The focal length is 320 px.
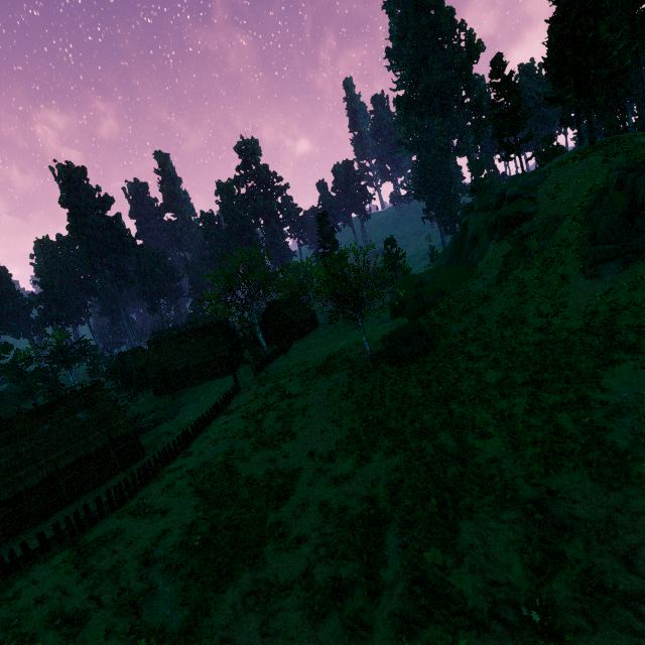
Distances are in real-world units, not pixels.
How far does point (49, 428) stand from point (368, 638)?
30.7 meters

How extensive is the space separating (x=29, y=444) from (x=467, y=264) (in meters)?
48.3

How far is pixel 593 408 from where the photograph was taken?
42.6 ft

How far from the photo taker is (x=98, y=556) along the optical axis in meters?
15.1

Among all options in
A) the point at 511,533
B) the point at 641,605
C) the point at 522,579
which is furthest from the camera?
the point at 511,533

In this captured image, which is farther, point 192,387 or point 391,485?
point 192,387

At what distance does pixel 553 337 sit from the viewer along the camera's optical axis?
18.4 m

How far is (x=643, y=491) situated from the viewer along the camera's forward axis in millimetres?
9891

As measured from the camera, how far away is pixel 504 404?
51.0 feet

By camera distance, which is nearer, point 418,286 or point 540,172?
point 540,172

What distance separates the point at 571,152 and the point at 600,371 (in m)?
26.6

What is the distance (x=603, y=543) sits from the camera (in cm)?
909

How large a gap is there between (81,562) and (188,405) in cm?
2906

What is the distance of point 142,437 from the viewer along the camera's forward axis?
120 feet

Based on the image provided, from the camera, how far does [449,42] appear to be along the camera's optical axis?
7062 centimetres

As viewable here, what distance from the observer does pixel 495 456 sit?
13172 mm

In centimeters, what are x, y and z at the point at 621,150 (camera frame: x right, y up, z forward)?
(2170, 1248, 2342)

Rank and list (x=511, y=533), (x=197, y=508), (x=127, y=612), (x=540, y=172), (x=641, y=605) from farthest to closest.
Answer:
(x=540, y=172), (x=197, y=508), (x=127, y=612), (x=511, y=533), (x=641, y=605)

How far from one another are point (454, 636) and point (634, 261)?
69.5ft

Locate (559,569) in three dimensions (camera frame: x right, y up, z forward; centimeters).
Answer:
(655, -683, 890)

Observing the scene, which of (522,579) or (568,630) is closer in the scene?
(568,630)

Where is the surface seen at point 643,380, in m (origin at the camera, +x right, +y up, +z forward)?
(12.73, -2.30, 12.79)

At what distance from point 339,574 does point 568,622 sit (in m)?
6.72
